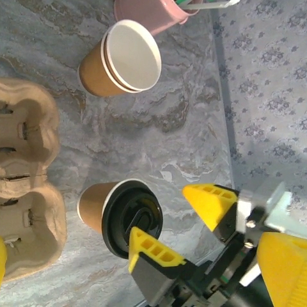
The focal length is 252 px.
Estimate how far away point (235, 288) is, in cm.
21.1
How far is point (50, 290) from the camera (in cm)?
34.1
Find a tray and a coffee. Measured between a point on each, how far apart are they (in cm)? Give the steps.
Tray: at (5, 166), depth: about 26.0 cm
Coffee: at (111, 207), depth: about 28.7 cm
Difference in the image plane: about 11.9 cm
Depth difference = 28.7 - 26.0 = 2.7 cm
Distance = sqrt(difference in the image plane^2 + depth difference^2) = sqrt(11.9^2 + 2.7^2) = 12.2 cm
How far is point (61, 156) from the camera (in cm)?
35.8
